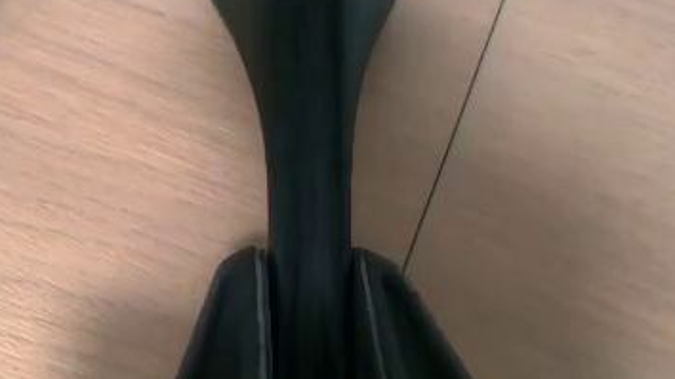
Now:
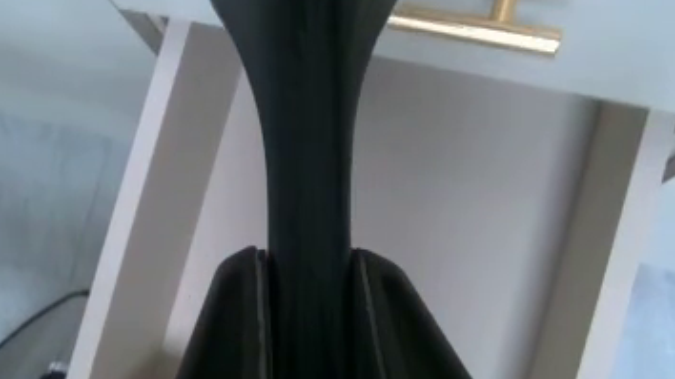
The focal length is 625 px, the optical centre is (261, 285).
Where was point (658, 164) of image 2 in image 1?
out of view
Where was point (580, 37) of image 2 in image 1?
out of view
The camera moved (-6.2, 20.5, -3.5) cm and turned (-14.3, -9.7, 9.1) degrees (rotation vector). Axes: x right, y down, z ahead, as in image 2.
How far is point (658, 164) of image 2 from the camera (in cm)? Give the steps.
In image 1: out of view, so can't triangulate
Depth ≈ 40.2 cm
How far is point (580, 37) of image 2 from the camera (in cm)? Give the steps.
In image 1: out of view, so can't triangulate
Depth ≈ 31.3 cm
